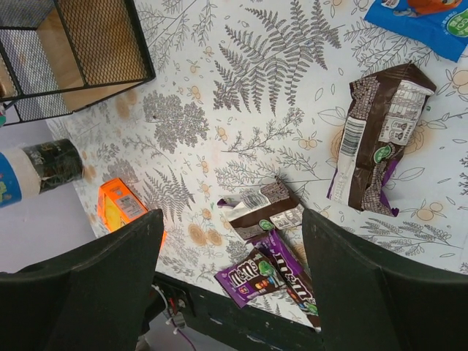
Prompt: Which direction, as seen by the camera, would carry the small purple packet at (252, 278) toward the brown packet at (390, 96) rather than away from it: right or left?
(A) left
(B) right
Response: (B)

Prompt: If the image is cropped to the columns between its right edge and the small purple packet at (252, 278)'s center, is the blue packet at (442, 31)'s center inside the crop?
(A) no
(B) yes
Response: (B)

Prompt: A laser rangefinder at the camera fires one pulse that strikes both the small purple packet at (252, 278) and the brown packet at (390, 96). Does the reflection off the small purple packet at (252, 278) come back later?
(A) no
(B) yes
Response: (B)

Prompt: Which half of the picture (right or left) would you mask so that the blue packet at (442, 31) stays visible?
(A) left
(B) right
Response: (A)

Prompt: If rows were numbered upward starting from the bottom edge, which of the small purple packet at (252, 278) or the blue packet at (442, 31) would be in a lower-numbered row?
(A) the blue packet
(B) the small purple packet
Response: (B)

